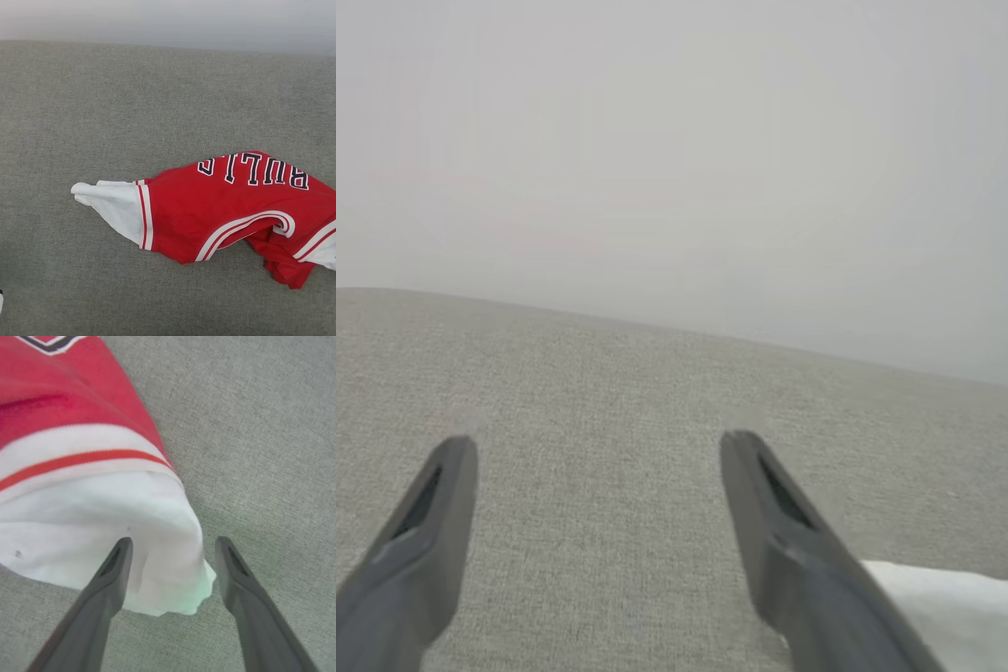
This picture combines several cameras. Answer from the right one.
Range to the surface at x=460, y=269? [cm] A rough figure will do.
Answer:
I'd estimate 59 centimetres.
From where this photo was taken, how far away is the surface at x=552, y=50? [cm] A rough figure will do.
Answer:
Depth: 50 centimetres.
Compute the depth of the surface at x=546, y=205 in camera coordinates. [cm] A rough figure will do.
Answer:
56 centimetres, roughly.
